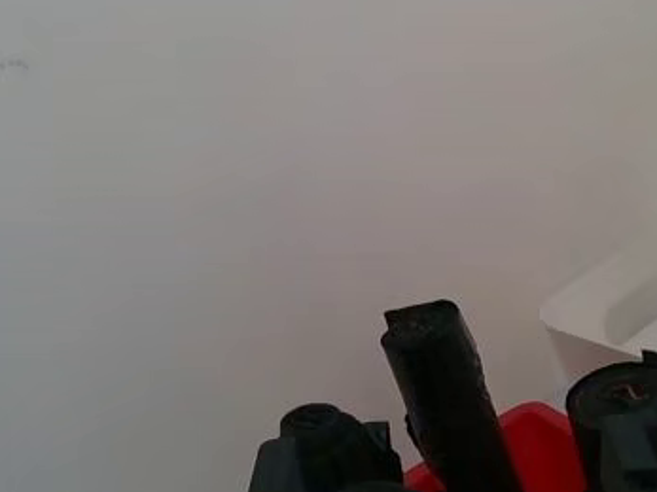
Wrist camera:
Prompt: How far into the scene is the black rolls near (455, 447), counting from the camera?
Response: 380 millimetres

Prompt: How far into the scene is point (125, 118), counting from the camera?
Response: 426 millimetres

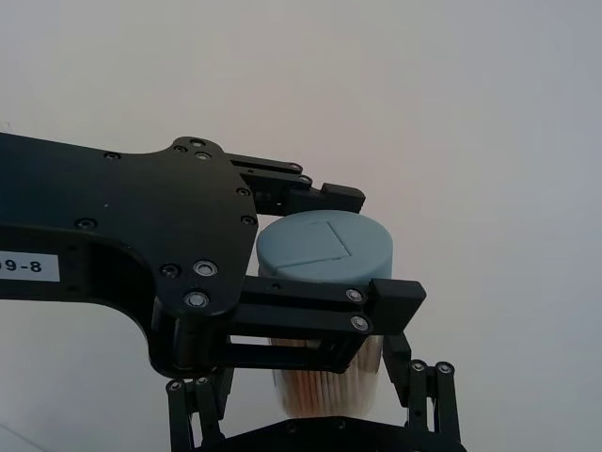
Prompt: How far into the scene is the swab sticks near (325, 385), counting from the camera?
Response: 140 millimetres

Prompt: How far into the scene is point (485, 119), counting from the camera?
Response: 348 millimetres

